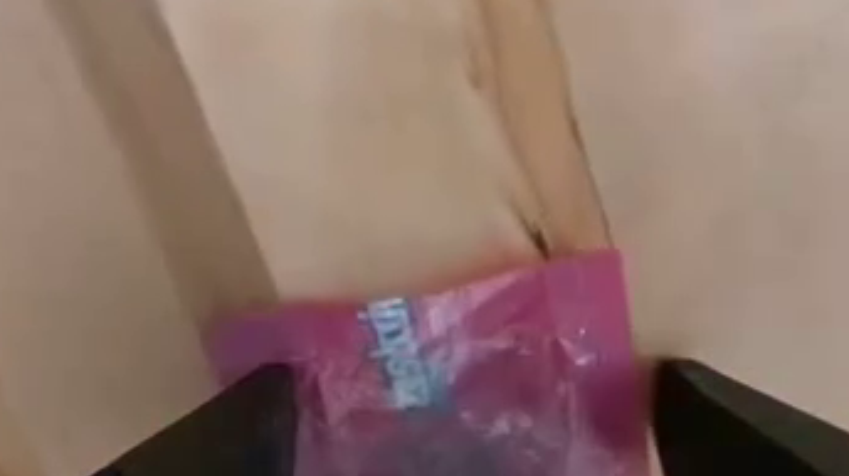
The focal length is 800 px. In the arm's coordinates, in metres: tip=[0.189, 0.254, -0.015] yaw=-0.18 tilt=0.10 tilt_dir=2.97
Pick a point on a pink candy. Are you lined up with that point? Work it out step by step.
Pink candy: at (457, 430)
Spot straight below the gripper: (490, 394)
Offset right in the image ≈ -0.004 m
Offset up in the image ≈ -0.003 m
Image right, in the arm's axes = (cos(yaw), sin(yaw)) = (cos(-0.18), sin(-0.18)) = (0.984, -0.179)
Image up, in the arm's axes = (-sin(yaw), cos(yaw)) = (0.179, 0.984)
Move = offset right × image right + offset up × image up = -0.004 × (0.984, -0.179) + (-0.003) × (0.179, 0.984) = (-0.004, -0.002) m
Target = tip + move = (0.189, 0.254) + (-0.004, -0.002) = (0.185, 0.252) m
Length of the move = √((-0.004)² + (-0.002)²) = 0.004 m
Lined up (within 0.02 m)? 0.004 < 0.02, so yes
